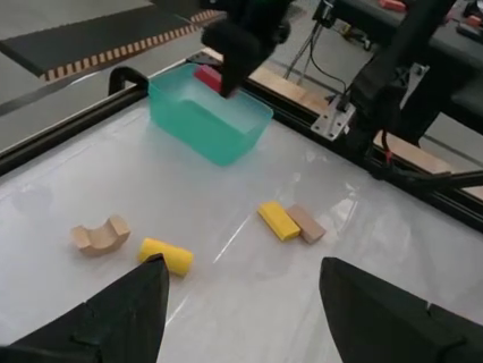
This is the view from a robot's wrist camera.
Q: Tracing a straight line with your finger from the yellow block located at (x=177, y=259) toward the tan arched block located at (x=101, y=236), do you move right or left?
A: left
Q: If a tool must reach the tan arched block located at (x=101, y=236) from the side facing the yellow block located at (x=177, y=259), is that left or right, from the camera's view?
A: right
